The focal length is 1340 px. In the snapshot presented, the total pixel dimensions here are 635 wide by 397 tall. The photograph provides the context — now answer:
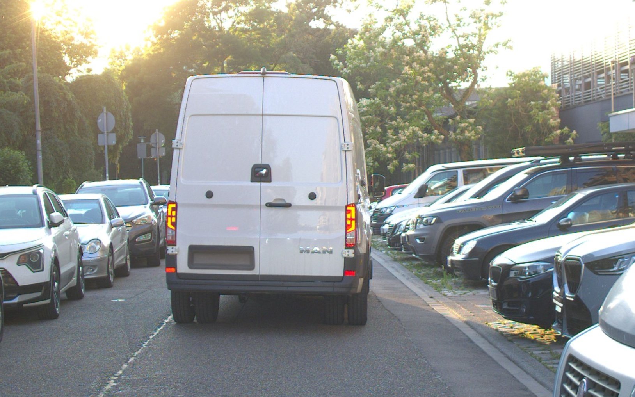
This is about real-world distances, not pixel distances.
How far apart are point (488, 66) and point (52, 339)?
52.3 meters

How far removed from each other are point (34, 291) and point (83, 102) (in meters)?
33.3

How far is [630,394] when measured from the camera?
4807 mm

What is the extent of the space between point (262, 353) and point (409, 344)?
63.8 inches

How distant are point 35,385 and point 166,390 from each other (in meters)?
1.08

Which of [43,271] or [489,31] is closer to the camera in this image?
[43,271]

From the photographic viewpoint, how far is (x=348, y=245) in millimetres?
12941

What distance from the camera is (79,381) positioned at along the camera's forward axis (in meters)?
10.3

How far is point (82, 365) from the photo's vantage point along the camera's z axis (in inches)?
438

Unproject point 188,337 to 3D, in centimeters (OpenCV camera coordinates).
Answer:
(-126, 135, 1305)

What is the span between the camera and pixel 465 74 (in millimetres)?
65062

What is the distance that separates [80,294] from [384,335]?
18.7 feet

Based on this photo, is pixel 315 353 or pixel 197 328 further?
pixel 197 328

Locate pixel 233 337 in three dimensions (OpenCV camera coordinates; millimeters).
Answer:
(-822, 1346, 13015)

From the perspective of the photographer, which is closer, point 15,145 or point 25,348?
point 25,348

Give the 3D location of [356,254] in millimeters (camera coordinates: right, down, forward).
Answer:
(377, 536, 12949)

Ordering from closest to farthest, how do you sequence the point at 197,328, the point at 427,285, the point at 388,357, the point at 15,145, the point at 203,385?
1. the point at 203,385
2. the point at 388,357
3. the point at 197,328
4. the point at 427,285
5. the point at 15,145

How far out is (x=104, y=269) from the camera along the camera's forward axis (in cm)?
1948

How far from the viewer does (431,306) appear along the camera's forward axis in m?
17.0

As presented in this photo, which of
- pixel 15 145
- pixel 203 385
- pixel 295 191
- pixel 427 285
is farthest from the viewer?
pixel 15 145

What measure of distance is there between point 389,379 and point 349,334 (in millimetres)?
3155

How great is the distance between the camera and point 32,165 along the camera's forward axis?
3900cm

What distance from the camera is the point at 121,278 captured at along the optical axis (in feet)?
65.3
